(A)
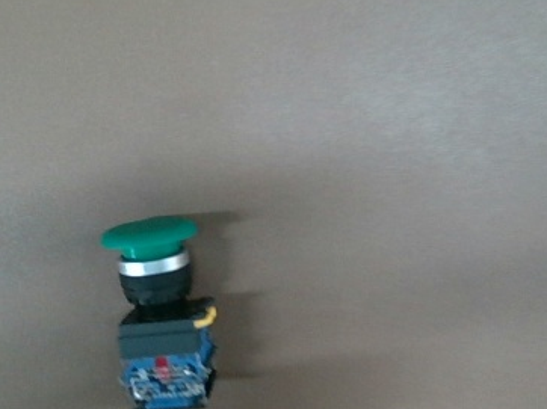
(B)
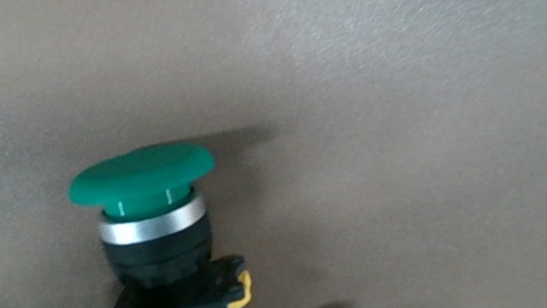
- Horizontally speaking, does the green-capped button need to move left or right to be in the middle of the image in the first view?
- right
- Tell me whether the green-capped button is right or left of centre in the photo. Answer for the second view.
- left
